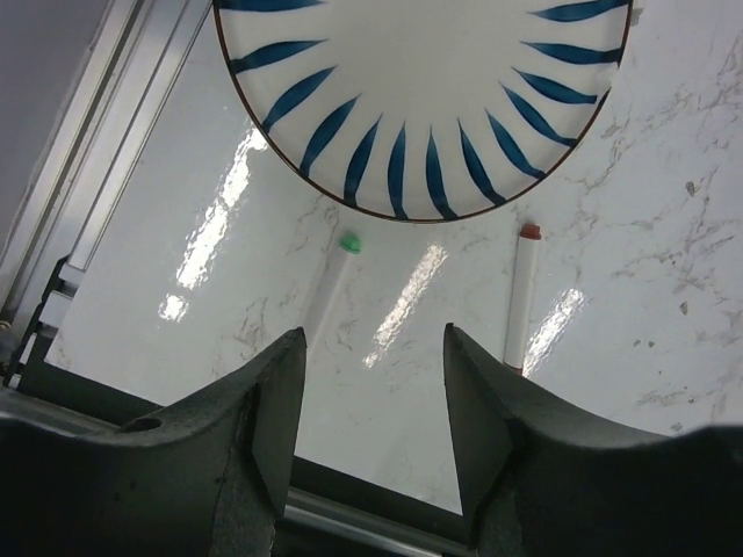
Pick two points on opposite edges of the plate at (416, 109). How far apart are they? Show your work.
Physical size ~ 18.2 cm
Opposite edges: (247, 110), (598, 110)
Size in pixels = 598 - 247 = 351 px
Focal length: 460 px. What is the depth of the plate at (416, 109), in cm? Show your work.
Depth = focal length * physical size / size in pixels = 460 * 18.2 / 351 = 23.9 cm
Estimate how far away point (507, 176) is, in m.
0.253
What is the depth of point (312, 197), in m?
0.249
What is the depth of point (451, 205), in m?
0.251
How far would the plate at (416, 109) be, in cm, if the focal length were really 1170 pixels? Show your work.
Depth = focal length * physical size / size in pixels = 1170 * 18.2 / 351 = 60.7 cm
